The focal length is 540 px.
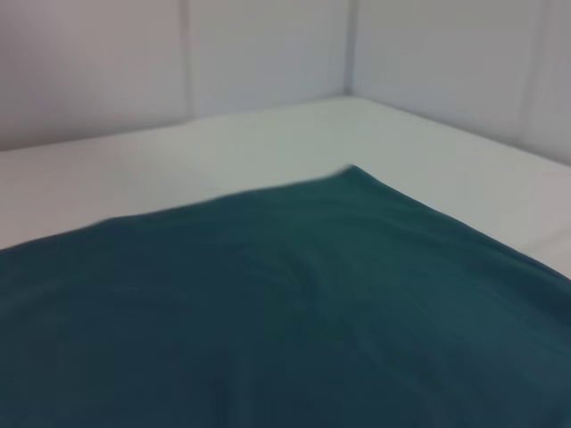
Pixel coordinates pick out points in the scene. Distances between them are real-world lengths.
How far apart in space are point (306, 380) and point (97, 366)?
148mm

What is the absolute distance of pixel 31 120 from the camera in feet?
2.576

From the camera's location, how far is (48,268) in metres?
0.497

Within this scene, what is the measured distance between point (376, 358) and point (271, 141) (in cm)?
50.9

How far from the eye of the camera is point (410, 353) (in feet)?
1.366

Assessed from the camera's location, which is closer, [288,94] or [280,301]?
[280,301]

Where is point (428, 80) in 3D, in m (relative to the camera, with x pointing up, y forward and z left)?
(0.250, 0.996, -0.271)

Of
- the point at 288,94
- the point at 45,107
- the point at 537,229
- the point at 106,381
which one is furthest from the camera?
the point at 288,94

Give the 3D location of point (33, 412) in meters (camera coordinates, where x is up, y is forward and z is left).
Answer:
(-0.124, 0.348, 0.156)

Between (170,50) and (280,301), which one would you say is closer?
(280,301)

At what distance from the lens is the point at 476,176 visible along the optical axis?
757 millimetres

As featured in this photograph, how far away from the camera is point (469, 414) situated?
1.197 ft

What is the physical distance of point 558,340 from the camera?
0.439m

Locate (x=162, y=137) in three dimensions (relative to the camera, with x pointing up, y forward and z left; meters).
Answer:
(0.124, 0.845, 0.181)

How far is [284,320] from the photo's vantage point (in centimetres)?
44.6

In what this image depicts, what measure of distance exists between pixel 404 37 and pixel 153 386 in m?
0.843

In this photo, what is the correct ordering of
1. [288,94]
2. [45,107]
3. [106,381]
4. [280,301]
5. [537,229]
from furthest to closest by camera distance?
[288,94], [45,107], [537,229], [280,301], [106,381]

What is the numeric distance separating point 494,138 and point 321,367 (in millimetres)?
668

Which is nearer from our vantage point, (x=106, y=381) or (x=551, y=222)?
(x=106, y=381)

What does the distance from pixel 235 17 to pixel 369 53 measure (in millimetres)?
291

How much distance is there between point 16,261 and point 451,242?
42.7cm

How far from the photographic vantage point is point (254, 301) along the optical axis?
0.467 m

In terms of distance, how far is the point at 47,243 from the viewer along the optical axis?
21.19 inches
